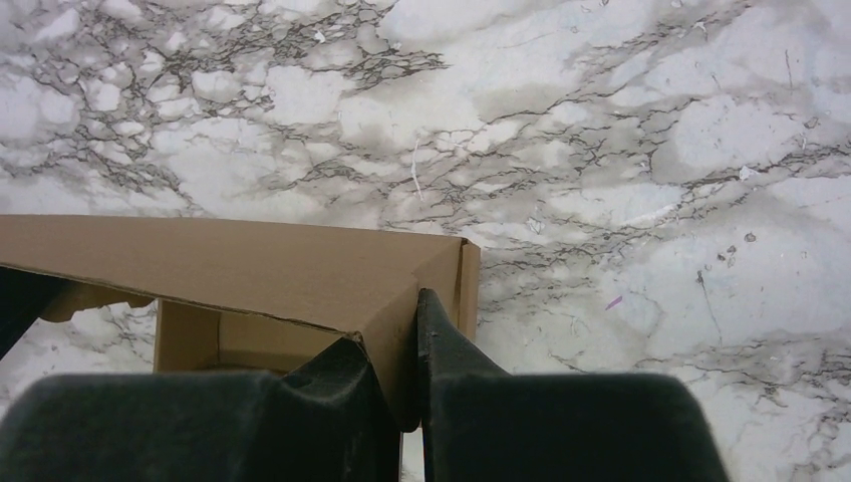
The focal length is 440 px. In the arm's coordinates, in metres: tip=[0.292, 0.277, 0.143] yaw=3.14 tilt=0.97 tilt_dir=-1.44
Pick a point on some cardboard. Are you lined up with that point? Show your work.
Cardboard: at (229, 293)
Going straight down, the gripper lands at: (460, 289)
Gap right in the picture ≈ -0.041 m
Gap up in the picture ≈ 0.003 m
Picture right, in the arm's axes = (cos(yaw), sin(yaw)) = (cos(3.14), sin(3.14)) = (-1.000, 0.002)
Picture up, in the arm's axes = (-sin(yaw), cos(yaw)) = (-0.002, -1.000)
Move = gap right * picture right + gap up * picture up = -0.041 * (-1.000, 0.002) + 0.003 * (-0.002, -1.000) = (0.041, -0.003) m
New position = tip + move = (0.292, 0.277) + (0.041, -0.003) = (0.333, 0.274) m
Distance to move = sqrt(0.041^2 + (-0.003)^2) = 0.041 m
Lined up (within 0.02 m)? 0.041 >= 0.02, so no
